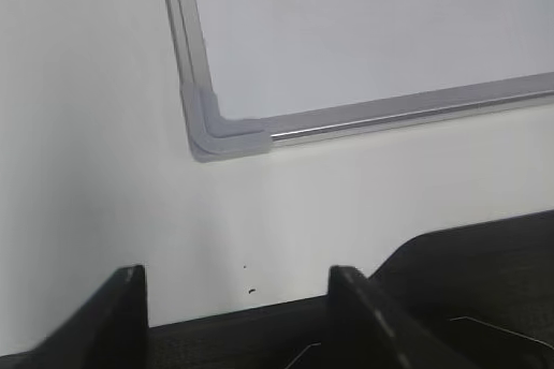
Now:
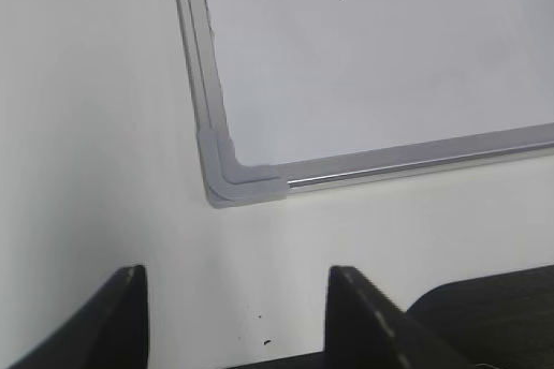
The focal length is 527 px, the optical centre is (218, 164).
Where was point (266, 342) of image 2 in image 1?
[251, 291]
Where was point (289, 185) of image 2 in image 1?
[272, 138]
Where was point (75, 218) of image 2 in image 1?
[60, 174]
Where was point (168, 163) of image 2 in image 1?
[152, 118]
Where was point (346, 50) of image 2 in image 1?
[330, 2]
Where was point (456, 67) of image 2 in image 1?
[440, 17]
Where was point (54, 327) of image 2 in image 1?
[42, 281]
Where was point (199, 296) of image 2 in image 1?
[185, 249]
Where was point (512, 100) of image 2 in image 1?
[495, 50]
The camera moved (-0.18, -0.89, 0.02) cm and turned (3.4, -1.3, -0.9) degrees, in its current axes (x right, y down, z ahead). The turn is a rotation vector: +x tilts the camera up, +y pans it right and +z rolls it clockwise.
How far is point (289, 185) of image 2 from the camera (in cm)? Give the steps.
In image 1: (272, 138)
Lens distortion: small
Without the rotation = (272, 138) rotated by (-3.4, 1.3, 0.9) degrees = (284, 170)
Disparity in y = 170 − 185 = -15 px
Pixels from centre = 170 − 164 = 6 px
Depth = (focal length × move down − pixels from centre × move ahead) ÷ disparity = (527 × (-0.89) − 6 × 0.02) ÷ (-15) = (-469.03 − 0.12) ÷ (-15) = -469.15 ÷ (-15) = 31.3 cm
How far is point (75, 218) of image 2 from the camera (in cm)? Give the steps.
In image 1: (60, 174)
Lens distortion: small
Without the rotation = (60, 174) rotated by (-3.4, 1.3, 0.9) degrees = (72, 203)
Disparity in y = 203 − 218 = -15 px
Pixels from centre = 203 − 164 = 39 px
Depth = (focal length × move down − pixels from centre × move ahead) ÷ disparity = (527 × (-0.89) − 39 × 0.02) ÷ (-15) = (-469.03 − 0.78) ÷ (-15) = -469.81 ÷ (-15) = 31.3 cm
